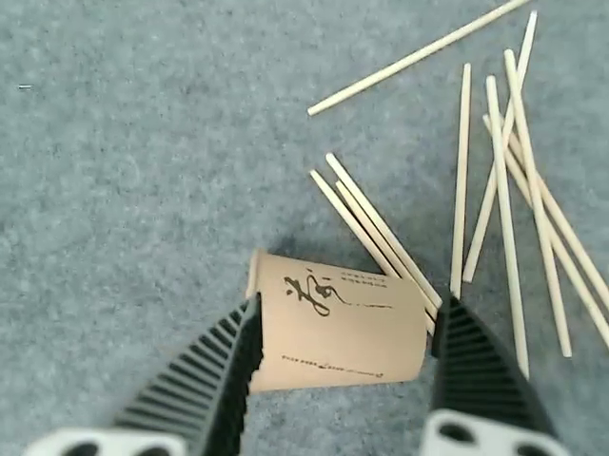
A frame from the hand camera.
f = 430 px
Estimate depth: the spot at pixel column 546, row 440.
7.0 cm

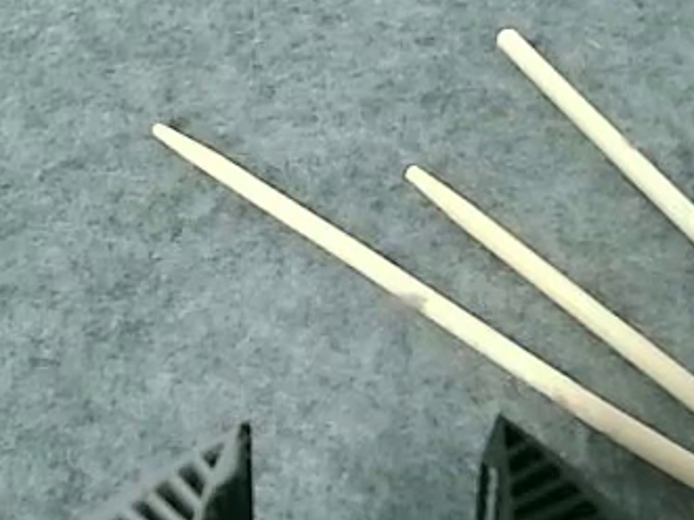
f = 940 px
Estimate depth: the spot at pixel column 311, row 118.
24.1 cm

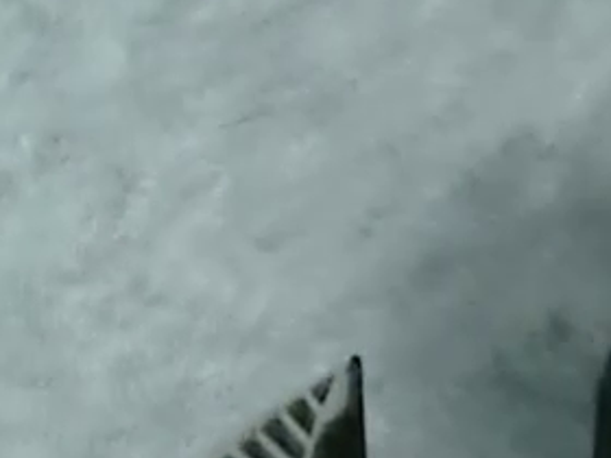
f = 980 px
Estimate depth: the spot at pixel column 457, row 33.
14.4 cm

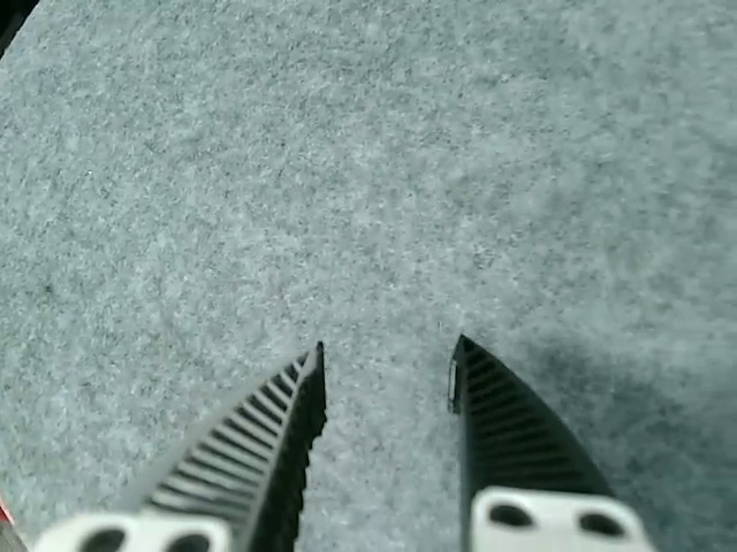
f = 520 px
Estimate depth: the spot at pixel column 149, row 132.
24.8 cm

